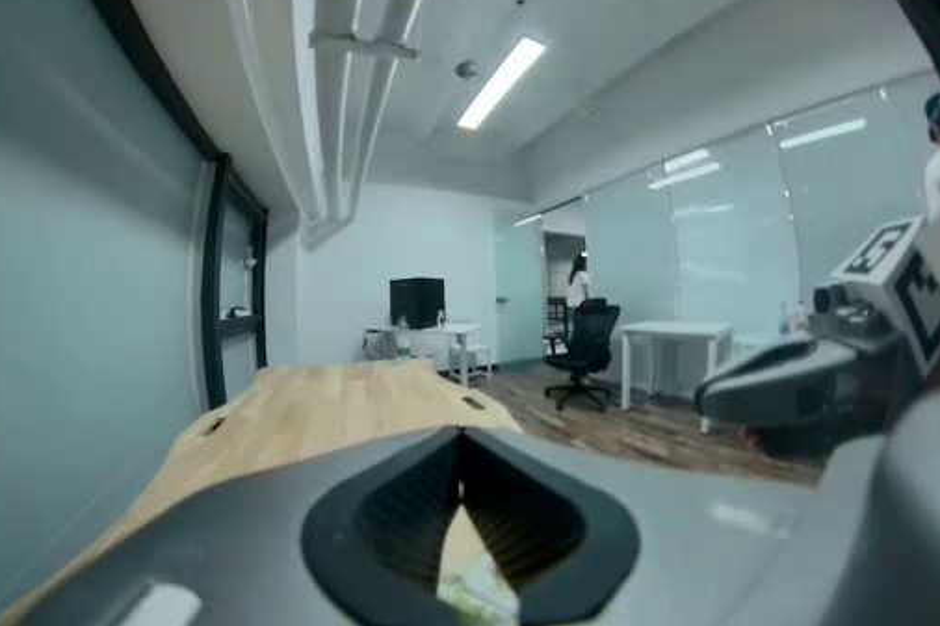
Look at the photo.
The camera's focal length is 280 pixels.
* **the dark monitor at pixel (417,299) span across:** 0.54 m
